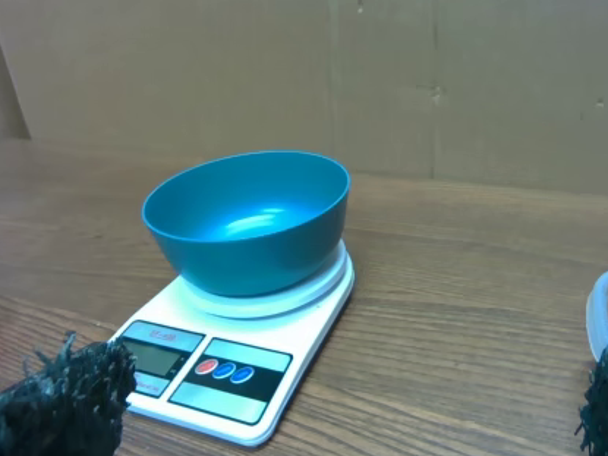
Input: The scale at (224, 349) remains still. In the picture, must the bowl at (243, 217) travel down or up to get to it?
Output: down
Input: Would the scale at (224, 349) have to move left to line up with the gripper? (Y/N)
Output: N
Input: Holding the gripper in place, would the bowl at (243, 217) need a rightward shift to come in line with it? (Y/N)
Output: Y
